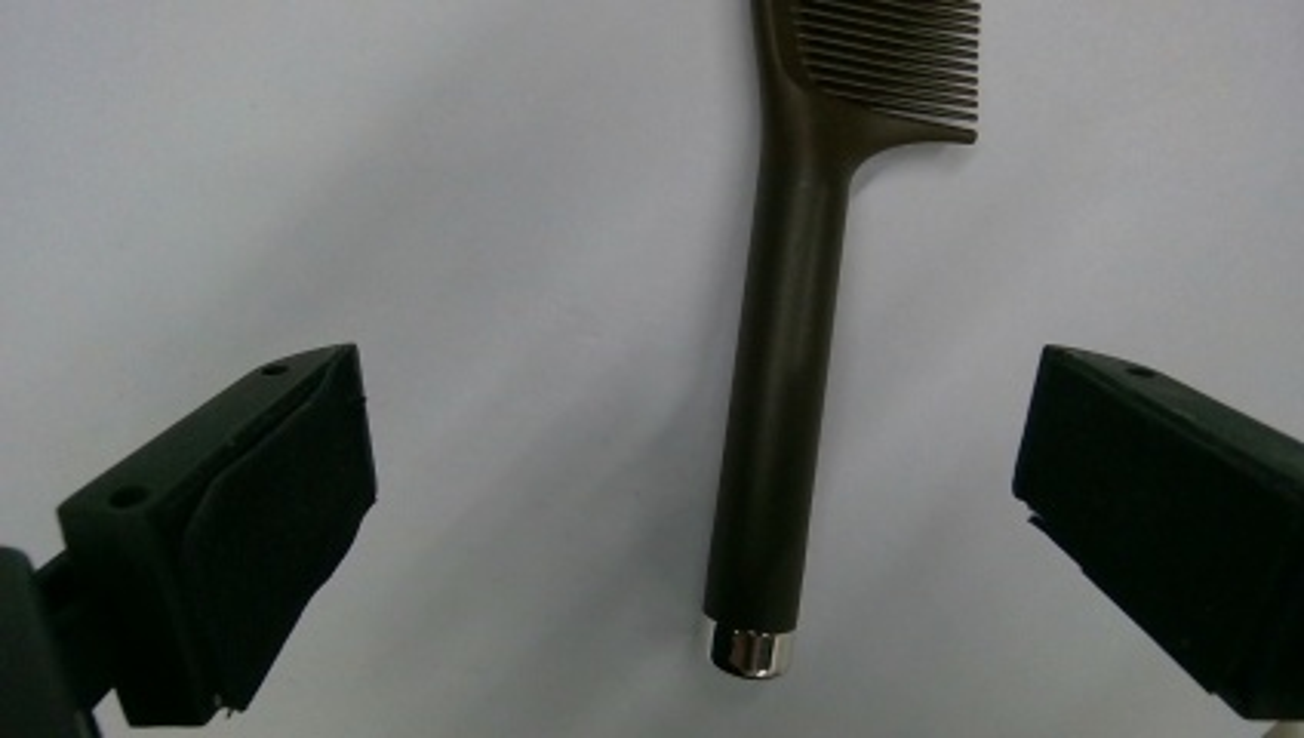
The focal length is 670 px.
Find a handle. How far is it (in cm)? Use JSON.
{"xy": [788, 296], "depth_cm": 13.2}
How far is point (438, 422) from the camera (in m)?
0.14
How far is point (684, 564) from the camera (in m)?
0.15
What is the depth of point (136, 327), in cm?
14.3
